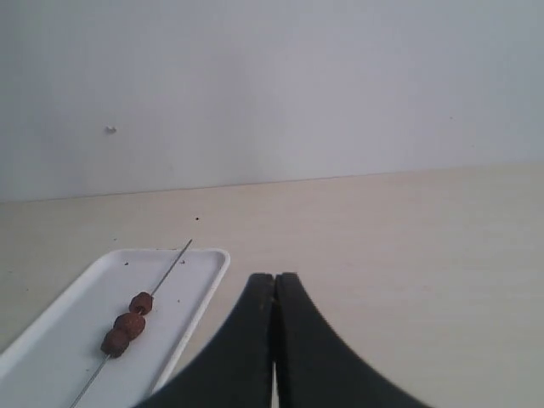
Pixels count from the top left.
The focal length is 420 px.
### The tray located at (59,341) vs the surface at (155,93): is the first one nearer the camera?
Yes

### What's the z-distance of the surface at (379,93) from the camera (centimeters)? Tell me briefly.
The depth is 63 centimetres.

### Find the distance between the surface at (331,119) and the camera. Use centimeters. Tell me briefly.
It's 66 centimetres away.

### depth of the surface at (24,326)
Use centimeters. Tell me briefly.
Close to 49 centimetres.

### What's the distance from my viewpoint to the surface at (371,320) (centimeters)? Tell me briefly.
The depth is 39 centimetres.

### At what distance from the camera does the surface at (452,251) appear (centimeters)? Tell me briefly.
Roughly 47 centimetres from the viewpoint.

